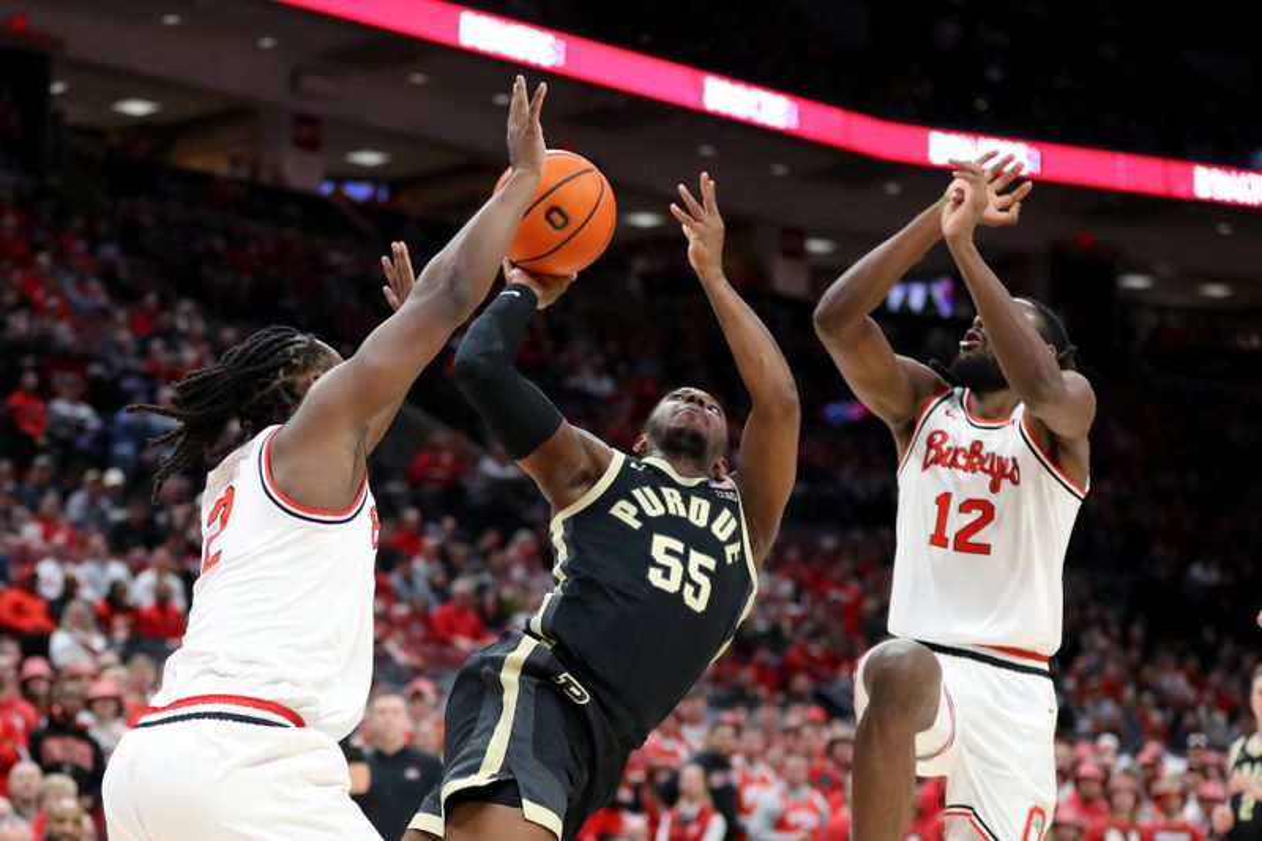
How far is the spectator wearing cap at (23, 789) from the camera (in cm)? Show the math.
Endpoints: (30, 759), (19, 815)
True span ≈ 31.1 cm
Apparent span = √((30 − 19)² + (815 − 759)²) = 57 px
Focal length ≈ 1750 px
Depth = focal length × true span ÷ apparent span = 1750 × 31.1 ÷ 57 = 954.8 cm
